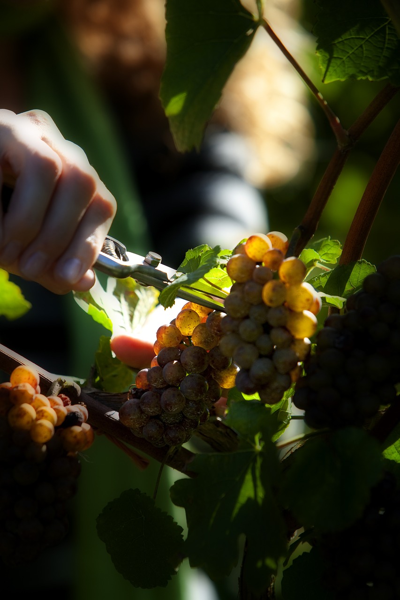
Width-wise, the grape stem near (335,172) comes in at 0.4 in.
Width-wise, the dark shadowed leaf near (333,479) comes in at 2.3 in.
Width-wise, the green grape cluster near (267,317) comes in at 2.0 in.
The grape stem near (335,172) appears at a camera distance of 20.6 in.
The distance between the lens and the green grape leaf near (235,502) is 18.5 in.
